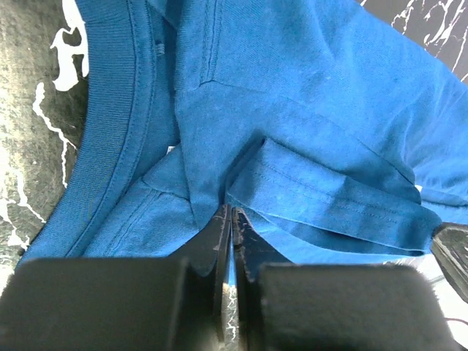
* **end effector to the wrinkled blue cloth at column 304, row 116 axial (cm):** 6
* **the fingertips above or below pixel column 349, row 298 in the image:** above
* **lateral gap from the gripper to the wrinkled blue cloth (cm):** right: 4
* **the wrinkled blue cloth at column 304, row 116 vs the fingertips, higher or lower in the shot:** higher
